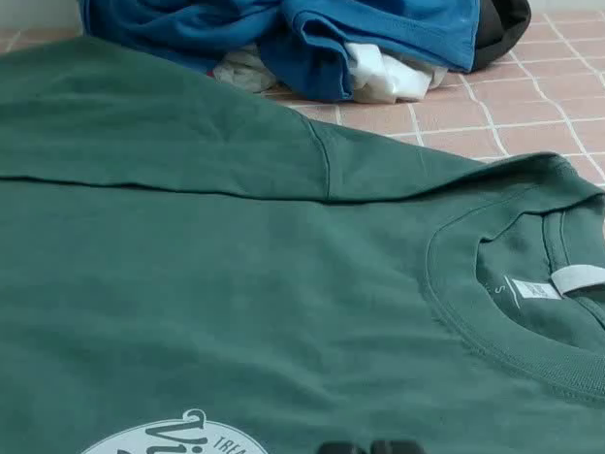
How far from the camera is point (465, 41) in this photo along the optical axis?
59.6cm

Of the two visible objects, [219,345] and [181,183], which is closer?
[219,345]

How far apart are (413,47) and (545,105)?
0.312 ft

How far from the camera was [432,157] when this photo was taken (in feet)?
1.68

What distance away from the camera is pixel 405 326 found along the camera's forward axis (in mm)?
380

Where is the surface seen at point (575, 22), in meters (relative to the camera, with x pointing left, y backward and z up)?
(-0.223, -0.721, 0.166)

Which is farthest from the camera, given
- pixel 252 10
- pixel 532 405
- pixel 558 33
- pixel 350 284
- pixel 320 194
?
pixel 558 33

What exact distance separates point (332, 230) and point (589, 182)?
0.14 m

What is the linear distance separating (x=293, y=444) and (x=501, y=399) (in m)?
0.08

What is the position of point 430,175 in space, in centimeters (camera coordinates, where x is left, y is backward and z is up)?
(-7.3, -49.8, 2.9)

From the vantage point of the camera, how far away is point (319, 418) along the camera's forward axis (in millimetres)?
333

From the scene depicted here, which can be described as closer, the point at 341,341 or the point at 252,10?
the point at 341,341

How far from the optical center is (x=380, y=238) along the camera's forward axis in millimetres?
444

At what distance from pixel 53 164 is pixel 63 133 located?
1.28 inches

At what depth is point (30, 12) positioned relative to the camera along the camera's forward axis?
0.75 metres

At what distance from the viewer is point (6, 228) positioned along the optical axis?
1.505 ft

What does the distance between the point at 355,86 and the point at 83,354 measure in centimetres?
27.8

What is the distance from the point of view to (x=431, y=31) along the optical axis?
1.925ft

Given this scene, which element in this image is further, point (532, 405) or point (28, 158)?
point (28, 158)

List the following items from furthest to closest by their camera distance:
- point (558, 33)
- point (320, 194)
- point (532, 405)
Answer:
1. point (558, 33)
2. point (320, 194)
3. point (532, 405)

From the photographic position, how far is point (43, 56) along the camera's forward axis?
1.962ft

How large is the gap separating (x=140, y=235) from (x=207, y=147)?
89mm

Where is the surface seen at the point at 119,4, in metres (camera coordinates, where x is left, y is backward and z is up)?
(0.117, -0.582, 0.142)
